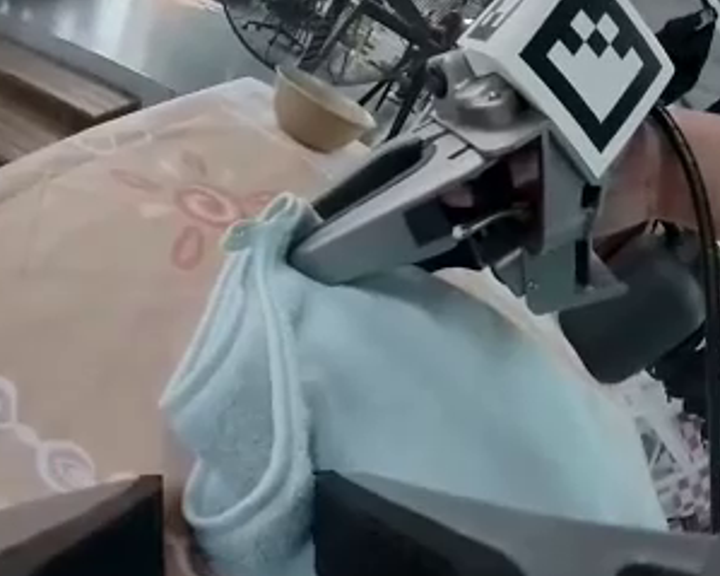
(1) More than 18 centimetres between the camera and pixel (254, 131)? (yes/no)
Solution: yes
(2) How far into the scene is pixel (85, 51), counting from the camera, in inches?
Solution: 46 inches, roughly.
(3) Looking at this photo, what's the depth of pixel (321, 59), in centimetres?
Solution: Roughly 94 centimetres.
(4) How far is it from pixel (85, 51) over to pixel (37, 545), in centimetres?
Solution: Estimated: 198 centimetres.
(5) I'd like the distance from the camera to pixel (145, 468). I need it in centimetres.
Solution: I'd say 9 centimetres.
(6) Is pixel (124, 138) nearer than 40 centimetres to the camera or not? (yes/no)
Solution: yes
